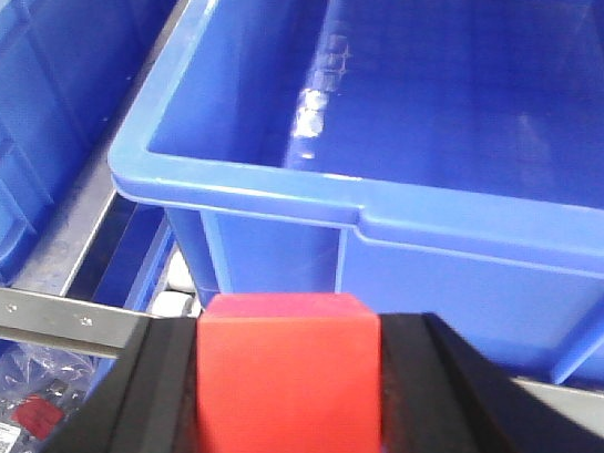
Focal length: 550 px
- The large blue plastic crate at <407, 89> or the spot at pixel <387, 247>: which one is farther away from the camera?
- The large blue plastic crate at <407, 89>
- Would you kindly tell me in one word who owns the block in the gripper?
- Unknown
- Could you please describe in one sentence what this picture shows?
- A dark gripper holds a red block in front of smooth blue bins set among metal rails.
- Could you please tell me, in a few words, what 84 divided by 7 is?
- It is 12.
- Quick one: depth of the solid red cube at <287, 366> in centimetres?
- Roughly 9.7 cm
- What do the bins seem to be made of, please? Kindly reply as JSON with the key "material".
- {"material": "plastic"}
